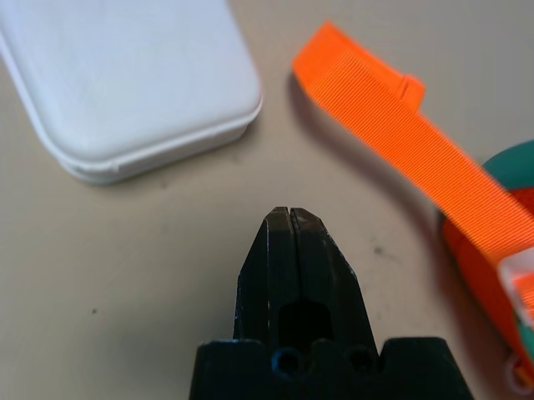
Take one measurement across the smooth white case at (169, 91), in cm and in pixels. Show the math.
Actual size ≈ 9.2 cm
Opposite edges: (18, 91), (260, 91)
Apparent size = 260 - 18 = 242 px
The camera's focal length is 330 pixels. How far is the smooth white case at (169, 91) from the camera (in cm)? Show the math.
Distance from the camera = focal length · actual size / apparent size = 330 · 9.2 / 242 = 12.5 cm
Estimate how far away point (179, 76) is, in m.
0.130
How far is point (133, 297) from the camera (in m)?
0.135
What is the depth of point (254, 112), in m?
0.148
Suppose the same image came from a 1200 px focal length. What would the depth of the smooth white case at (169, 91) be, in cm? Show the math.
Distance from the camera = focal length · actual size / apparent size = 1200 · 9.2 / 242 = 45.6 cm
